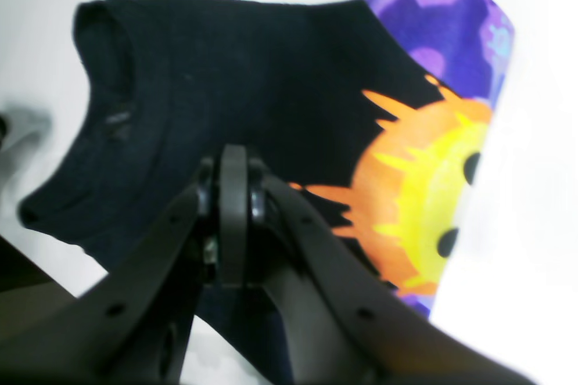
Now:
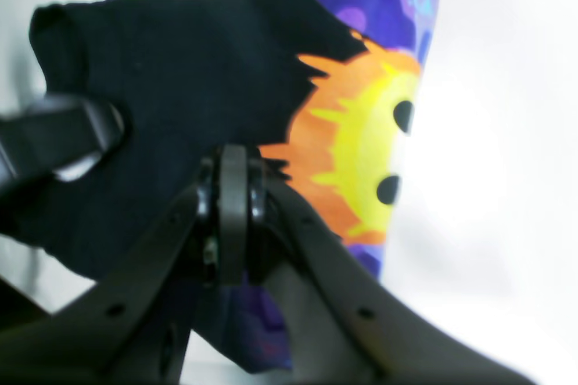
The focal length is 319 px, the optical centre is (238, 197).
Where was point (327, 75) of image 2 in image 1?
[397, 120]
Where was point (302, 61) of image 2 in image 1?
[369, 99]
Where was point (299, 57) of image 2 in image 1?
[366, 93]
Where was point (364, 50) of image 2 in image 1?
[439, 97]
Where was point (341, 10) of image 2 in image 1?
[417, 49]
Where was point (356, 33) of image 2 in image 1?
[432, 78]
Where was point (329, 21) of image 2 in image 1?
[402, 60]
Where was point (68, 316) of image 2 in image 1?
on the gripper
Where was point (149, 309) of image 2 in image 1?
on the gripper
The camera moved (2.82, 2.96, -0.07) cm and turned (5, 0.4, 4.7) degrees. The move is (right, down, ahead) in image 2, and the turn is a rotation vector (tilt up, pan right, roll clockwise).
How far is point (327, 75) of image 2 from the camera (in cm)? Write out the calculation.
Match in image 1: (397, 120)
Lens distortion: small
With the camera's turn undone = (397, 120) rotated by (-5, -0.4, -4.7) degrees = (386, 137)
Parallax in y = 137 - 75 = 62 px
Pixels from centre = 137 - 197 = -60 px
Depth = (focal length · move down - pixels from centre · move ahead) / parallax = (319 · 2.96 - (-60) · (-0.07)) / 62 = (944.24 - 4.2) / 62 = 940.04 / 62 = 15.2 cm
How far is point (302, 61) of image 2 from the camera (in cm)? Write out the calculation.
Match in image 1: (369, 99)
Lens distortion: small
With the camera's turn undone = (369, 99) rotated by (-5, -0.4, -4.7) degrees = (356, 119)
Parallax in y = 119 - 61 = 58 px
Pixels from centre = 119 - 197 = -78 px
Depth = (focal length · move down - pixels from centre · move ahead) / parallax = (319 · 2.96 - (-78) · (-0.07)) / 58 = (944.24 - 5.46) / 58 = 938.78 / 58 = 16.2 cm
